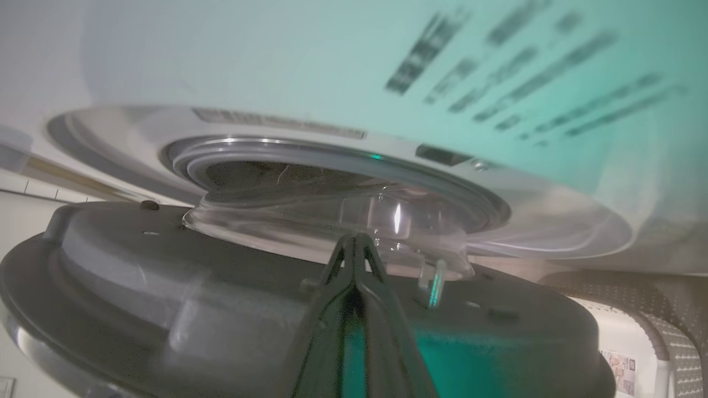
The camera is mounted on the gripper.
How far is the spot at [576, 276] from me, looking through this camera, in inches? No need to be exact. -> ~15 in
